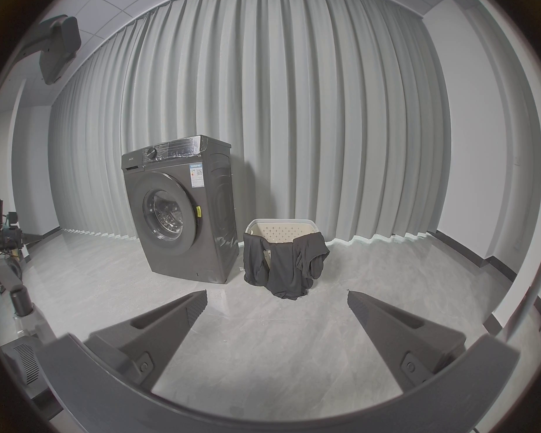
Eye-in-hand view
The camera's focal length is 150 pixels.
Input: Camera-to-point at [402, 181] range? No need to be exact.
Output: Seen from the camera, the point at [402, 181] lies at a depth of 1.06 m.
Input: what depth is the point at [405, 194] at
No need to be exact.
Output: From where the picture was taken, the point at [405, 194] is about 1.14 m away.
Input: which one is more distant the point at [380, 281] or the point at [254, 140]
Output: For the point at [380, 281] versus the point at [254, 140], the deeper object is the point at [254, 140].
Input: Please tell me the depth of the point at [354, 199] as seen from the camera. No need to be exact.
Output: The range from the camera to the point at [354, 199] is 1.15 m.
Input: Depth estimate for the point at [204, 335], please. No need to be exact.
Output: The depth of the point at [204, 335] is 0.55 m.
Input: Less than 0.6 m from the camera: is that where the point at [268, 80] is?
Output: no
